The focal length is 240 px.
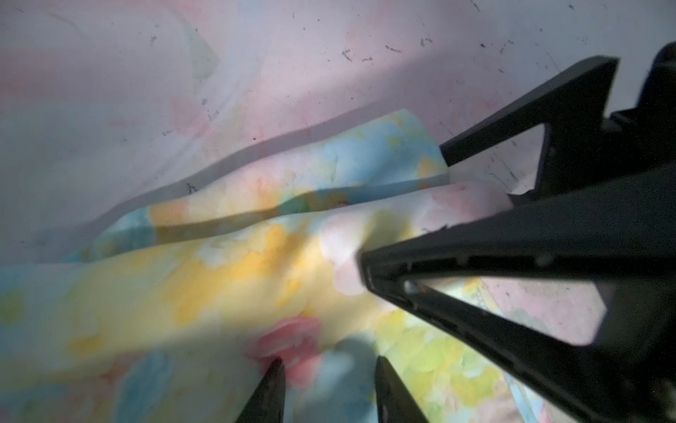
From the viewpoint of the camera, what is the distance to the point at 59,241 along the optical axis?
8.9cm

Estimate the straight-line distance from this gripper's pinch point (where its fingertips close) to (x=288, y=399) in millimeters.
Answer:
18

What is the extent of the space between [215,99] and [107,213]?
0.063 meters

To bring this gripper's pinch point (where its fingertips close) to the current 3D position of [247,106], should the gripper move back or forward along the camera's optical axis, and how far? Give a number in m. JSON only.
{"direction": "forward", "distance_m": 0.020}

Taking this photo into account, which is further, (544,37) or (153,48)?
(544,37)

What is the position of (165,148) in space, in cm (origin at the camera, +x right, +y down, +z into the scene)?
(-7.1, -3.2, 10.3)

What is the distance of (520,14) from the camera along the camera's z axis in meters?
0.176

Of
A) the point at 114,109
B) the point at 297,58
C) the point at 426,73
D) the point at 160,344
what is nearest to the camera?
the point at 160,344

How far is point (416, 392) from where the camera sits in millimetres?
92

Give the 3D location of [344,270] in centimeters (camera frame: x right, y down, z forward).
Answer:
(0.5, 1.4, 8.5)

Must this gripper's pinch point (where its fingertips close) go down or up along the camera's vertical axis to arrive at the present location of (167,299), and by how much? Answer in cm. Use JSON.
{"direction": "up", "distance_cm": 3.0}

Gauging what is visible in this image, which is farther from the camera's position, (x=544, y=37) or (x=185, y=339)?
(x=544, y=37)

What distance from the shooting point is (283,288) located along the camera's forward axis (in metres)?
0.081

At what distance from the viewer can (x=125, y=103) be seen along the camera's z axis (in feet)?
0.331

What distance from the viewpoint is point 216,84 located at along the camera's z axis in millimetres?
112

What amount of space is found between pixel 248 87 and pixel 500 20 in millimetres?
187

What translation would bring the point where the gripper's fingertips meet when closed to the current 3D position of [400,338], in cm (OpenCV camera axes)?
(2.9, -0.9, 0.2)

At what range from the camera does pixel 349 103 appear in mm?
129

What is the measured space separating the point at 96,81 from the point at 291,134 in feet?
0.269

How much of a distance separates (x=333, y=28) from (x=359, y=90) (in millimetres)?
36

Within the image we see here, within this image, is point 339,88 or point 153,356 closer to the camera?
point 153,356

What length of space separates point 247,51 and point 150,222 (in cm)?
8.8

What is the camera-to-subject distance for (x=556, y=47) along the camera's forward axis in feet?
0.599

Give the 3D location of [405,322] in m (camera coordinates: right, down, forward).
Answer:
(0.031, 0.036, 0.097)

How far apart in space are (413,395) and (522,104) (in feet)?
0.349

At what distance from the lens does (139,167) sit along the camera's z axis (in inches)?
3.90

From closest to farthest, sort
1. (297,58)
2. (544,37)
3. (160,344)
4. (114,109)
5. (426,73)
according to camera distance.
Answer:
(160,344) < (114,109) < (297,58) < (426,73) < (544,37)
